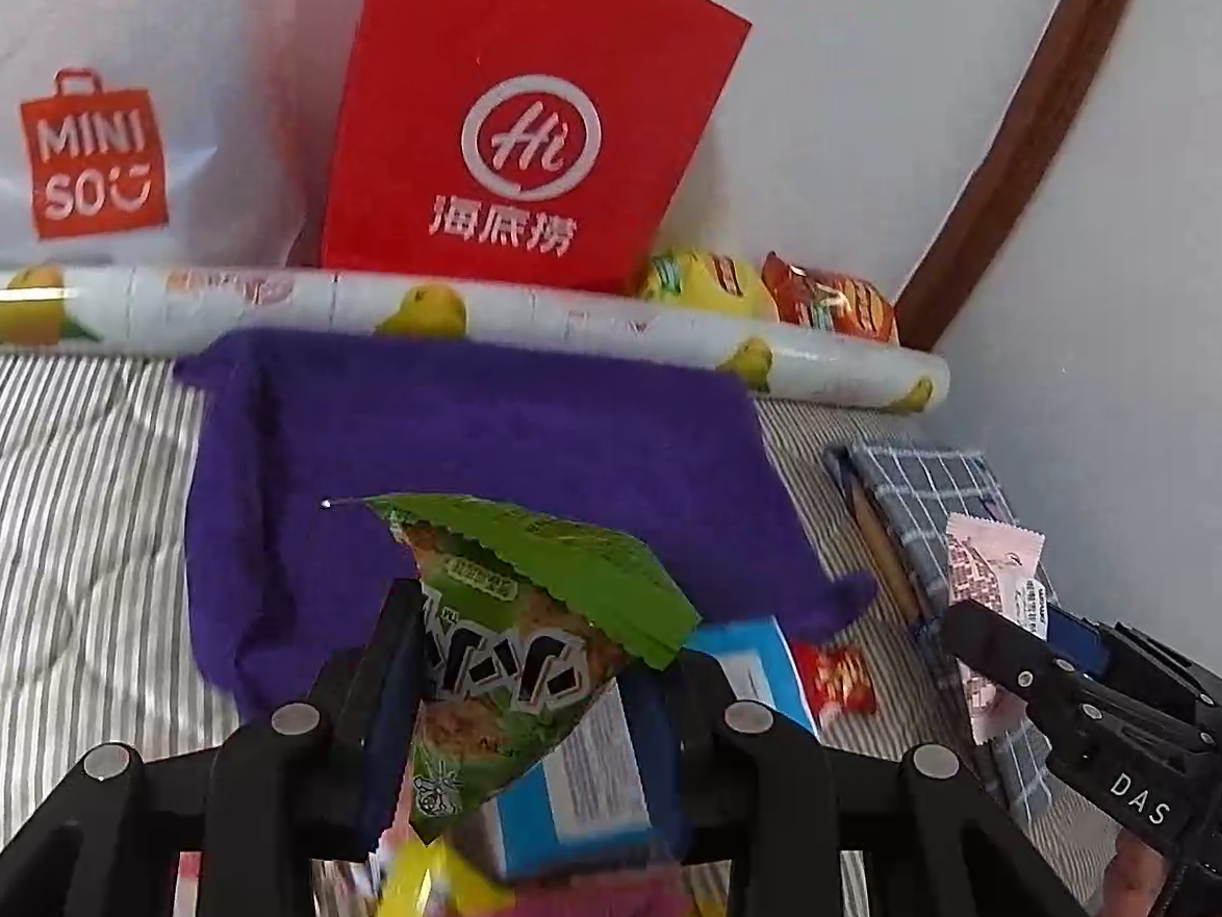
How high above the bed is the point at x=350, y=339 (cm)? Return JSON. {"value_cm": 3.7}
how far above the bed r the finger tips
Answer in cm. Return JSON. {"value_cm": 16.7}
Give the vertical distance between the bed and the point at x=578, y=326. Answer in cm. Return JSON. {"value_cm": 5.6}
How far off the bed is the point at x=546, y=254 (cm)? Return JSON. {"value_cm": 7.5}
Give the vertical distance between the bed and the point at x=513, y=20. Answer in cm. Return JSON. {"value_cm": 22.5}
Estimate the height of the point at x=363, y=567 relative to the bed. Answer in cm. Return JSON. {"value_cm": 0.0}
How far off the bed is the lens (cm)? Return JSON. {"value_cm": 28.0}
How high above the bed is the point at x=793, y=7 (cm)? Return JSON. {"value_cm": 30.1}
